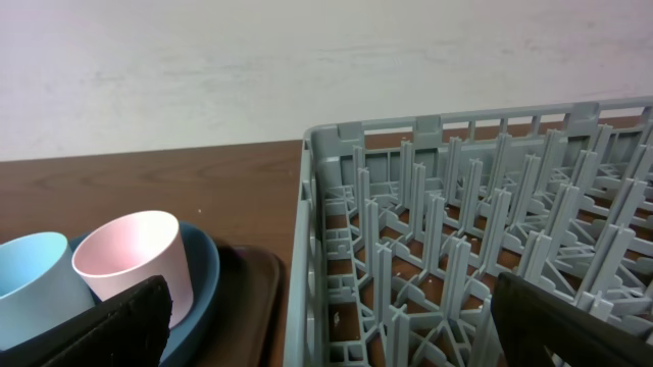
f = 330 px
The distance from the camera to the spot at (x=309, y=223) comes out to 247 mm.
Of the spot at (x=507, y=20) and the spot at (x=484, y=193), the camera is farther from the spot at (x=507, y=20).
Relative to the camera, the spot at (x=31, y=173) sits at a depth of 597 mm.
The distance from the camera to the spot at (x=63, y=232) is 428 mm.
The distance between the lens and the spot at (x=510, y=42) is 527 mm.
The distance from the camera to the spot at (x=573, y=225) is 341 mm.
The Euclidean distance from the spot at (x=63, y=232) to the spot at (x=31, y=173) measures 270 mm.
